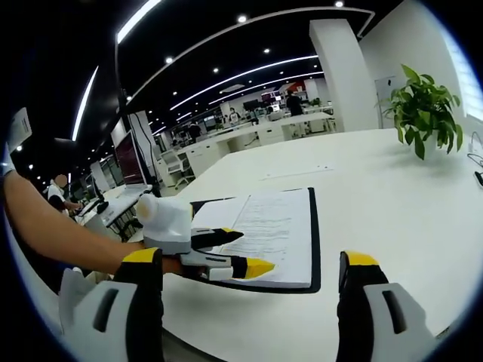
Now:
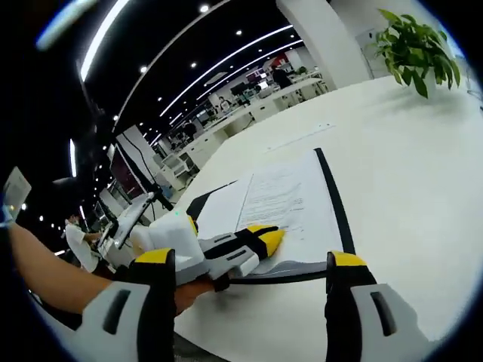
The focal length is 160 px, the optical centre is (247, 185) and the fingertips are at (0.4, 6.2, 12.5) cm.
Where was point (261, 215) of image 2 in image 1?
[250, 233]
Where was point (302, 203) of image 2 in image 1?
[288, 233]
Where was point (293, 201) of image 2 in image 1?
[281, 231]
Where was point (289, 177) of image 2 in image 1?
[280, 207]
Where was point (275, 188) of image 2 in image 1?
[266, 214]
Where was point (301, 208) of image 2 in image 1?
[286, 237]
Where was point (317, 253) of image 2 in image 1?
[293, 275]
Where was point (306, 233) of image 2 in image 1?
[287, 256]
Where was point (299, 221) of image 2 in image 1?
[282, 246]
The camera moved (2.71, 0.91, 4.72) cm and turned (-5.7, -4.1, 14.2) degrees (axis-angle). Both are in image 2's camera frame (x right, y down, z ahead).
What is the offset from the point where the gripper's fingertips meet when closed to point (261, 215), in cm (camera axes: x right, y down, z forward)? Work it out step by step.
In image 1: (250, 233)
Lens distortion: too large to triangulate
Estimated depth ≈ 29.6 cm
Right of the camera ≈ 2.6 cm
Down from the camera ≈ 5.7 cm
Offset = (right, down, depth) − fingertips = (2.6, 5.7, 29.6) − (0.4, 6.2, 12.5) = (2.2, -0.5, 17.1) cm
Between the fingers? no
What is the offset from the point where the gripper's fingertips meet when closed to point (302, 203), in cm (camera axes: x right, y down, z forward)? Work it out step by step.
In image 1: (288, 233)
Lens distortion: small
With the camera's turn undone = (288, 233) rotated by (5.7, 4.1, -14.2) degrees = (308, 204)
Shift in x = 308 − 302 = 6 px, too small to triangulate
Estimated depth ≈ 26.0 cm
Right of the camera ≈ 9.3 cm
Down from the camera ≈ 3.1 cm
Offset = (right, down, depth) − fingertips = (9.3, 3.1, 26.0) − (0.4, 6.2, 12.5) = (8.9, -3.1, 13.5) cm
Between the fingers? no
